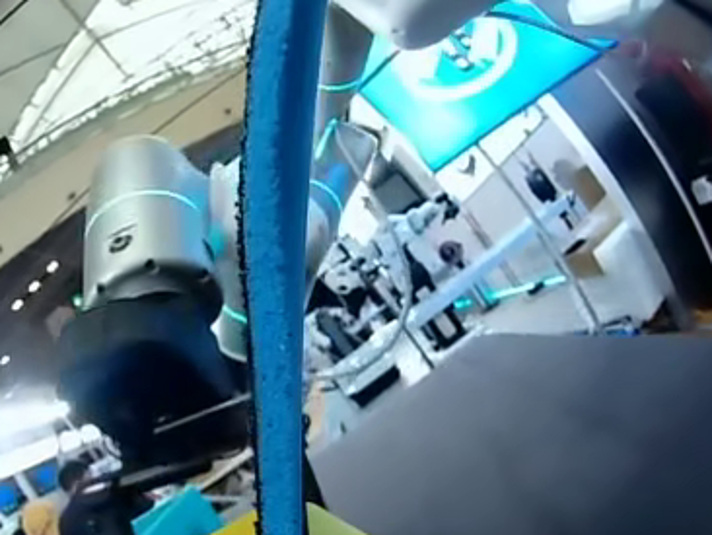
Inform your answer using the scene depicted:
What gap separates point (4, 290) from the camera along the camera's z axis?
4456mm

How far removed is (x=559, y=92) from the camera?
153.8 centimetres

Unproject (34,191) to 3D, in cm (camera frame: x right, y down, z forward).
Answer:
(-428.4, -130.0, 434.2)

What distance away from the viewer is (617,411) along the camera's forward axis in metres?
0.312

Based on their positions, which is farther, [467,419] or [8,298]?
[8,298]

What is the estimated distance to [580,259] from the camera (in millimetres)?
1854

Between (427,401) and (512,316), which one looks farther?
(512,316)

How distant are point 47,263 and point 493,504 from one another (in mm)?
6411

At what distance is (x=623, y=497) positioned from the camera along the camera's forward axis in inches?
8.39

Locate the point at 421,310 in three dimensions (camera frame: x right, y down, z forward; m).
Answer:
(0.399, 0.251, 2.484)

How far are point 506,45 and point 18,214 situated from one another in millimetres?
5913

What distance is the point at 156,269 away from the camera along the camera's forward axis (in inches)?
8.73

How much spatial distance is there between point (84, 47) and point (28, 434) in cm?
569.2

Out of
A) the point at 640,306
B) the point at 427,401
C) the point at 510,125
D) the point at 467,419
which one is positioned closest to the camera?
the point at 467,419

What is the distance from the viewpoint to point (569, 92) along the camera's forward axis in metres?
1.514

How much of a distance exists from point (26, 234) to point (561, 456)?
6.086 metres

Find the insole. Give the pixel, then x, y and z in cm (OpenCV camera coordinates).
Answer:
[281,358], at (-1.0, 1.3, 5.5)

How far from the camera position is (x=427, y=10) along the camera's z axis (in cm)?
30.2
